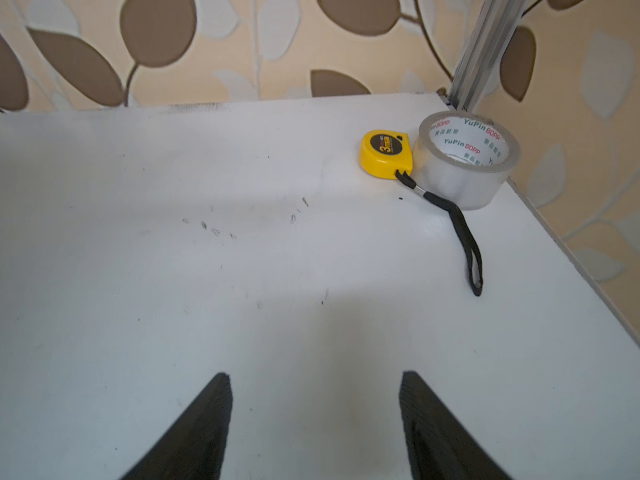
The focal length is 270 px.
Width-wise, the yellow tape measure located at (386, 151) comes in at 5.4 cm.
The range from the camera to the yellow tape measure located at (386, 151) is 28.1 cm.
